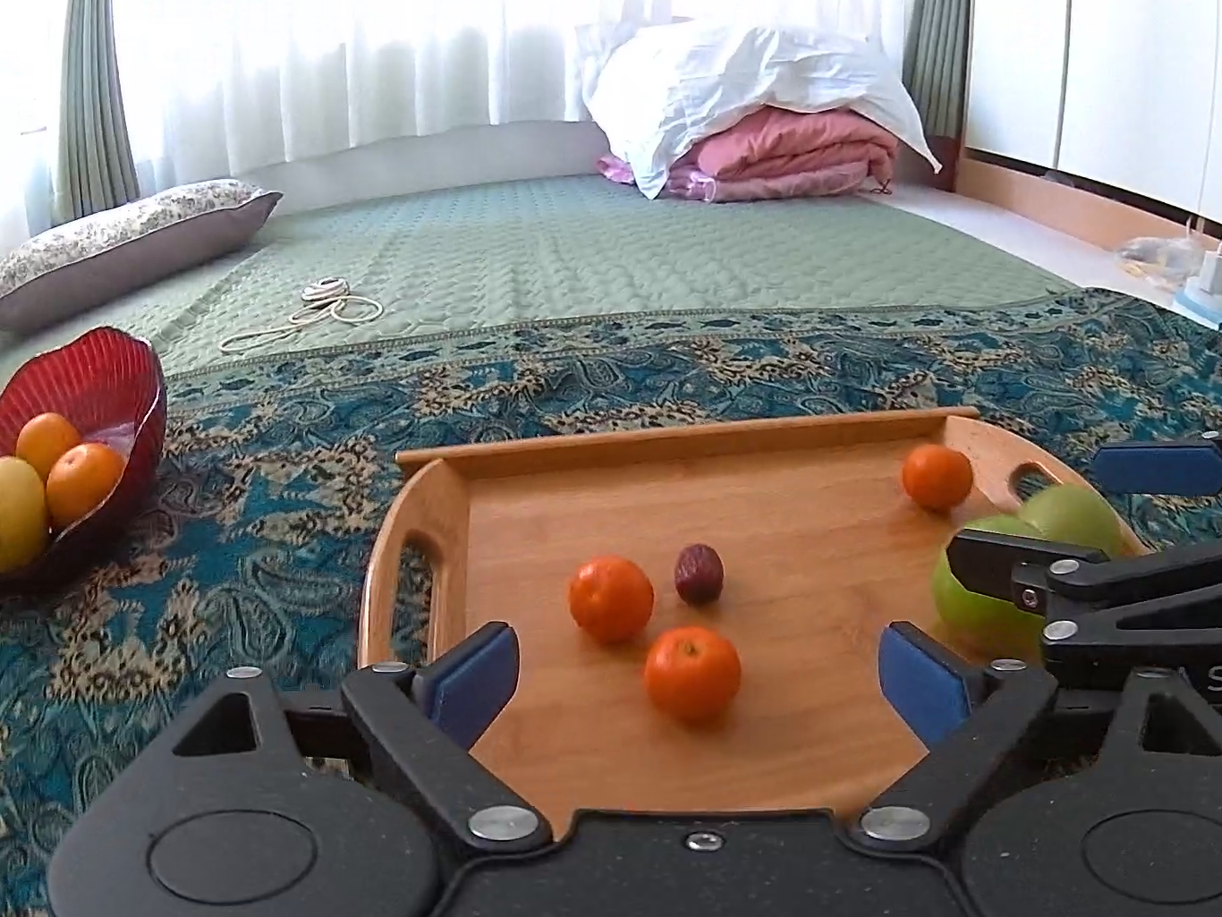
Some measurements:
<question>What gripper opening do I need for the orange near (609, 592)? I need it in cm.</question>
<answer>3.5 cm</answer>
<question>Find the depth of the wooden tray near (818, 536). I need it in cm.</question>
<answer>34.0 cm</answer>
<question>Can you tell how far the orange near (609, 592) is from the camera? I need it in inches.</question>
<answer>10.2 in</answer>
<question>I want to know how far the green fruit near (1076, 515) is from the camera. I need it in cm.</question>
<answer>27.6 cm</answer>
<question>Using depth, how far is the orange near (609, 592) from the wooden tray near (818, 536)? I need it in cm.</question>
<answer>12.7 cm</answer>
